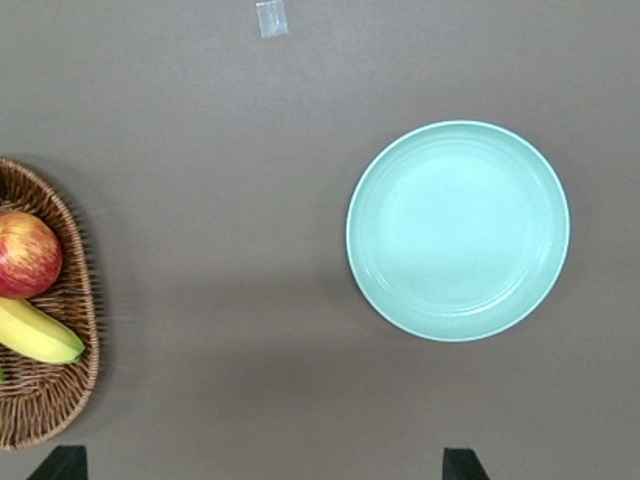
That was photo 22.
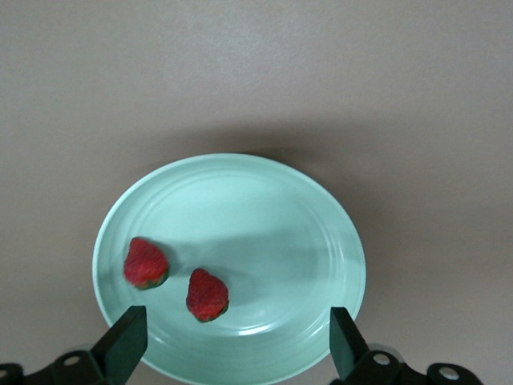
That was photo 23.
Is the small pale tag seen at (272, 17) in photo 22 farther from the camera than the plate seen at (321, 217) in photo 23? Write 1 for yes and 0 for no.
1
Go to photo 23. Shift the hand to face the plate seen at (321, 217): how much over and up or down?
right: 5.6cm and up: 4.0cm
